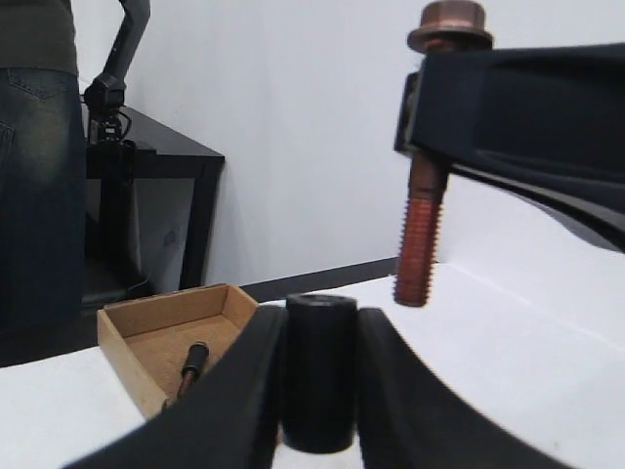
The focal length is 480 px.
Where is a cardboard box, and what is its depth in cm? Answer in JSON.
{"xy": [122, 354], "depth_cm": 43.9}
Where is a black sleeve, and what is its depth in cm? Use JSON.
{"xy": [320, 381], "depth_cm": 10.9}
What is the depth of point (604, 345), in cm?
69.1
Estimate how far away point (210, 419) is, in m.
0.069
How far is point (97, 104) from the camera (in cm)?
120.5
